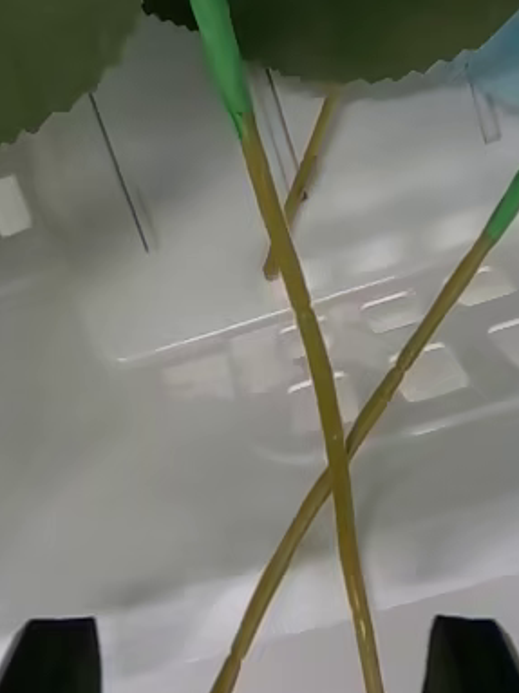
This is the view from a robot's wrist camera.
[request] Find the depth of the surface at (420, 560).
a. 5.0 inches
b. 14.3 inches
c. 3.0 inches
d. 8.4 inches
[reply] a
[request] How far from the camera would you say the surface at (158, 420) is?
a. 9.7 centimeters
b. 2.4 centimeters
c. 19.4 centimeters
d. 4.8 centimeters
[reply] c
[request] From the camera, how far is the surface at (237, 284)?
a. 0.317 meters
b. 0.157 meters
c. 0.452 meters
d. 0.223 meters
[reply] d
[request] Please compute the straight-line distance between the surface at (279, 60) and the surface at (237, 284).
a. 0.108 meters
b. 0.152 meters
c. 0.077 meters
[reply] c
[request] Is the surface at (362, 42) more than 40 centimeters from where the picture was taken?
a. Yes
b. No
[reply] b
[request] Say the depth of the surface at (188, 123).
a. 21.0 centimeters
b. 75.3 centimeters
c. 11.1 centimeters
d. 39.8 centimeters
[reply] a
